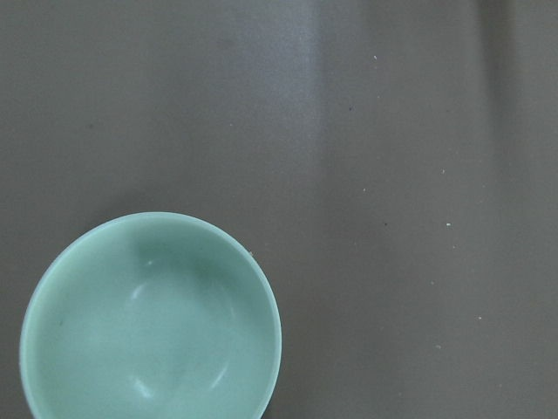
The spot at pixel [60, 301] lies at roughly 22.4 centimetres from the camera.
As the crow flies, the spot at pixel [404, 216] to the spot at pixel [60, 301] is 21.8 centimetres.
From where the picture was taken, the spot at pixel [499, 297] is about 26.8 centimetres away.
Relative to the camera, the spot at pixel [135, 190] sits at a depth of 27.6 centimetres.
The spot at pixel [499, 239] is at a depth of 27.4 centimetres.
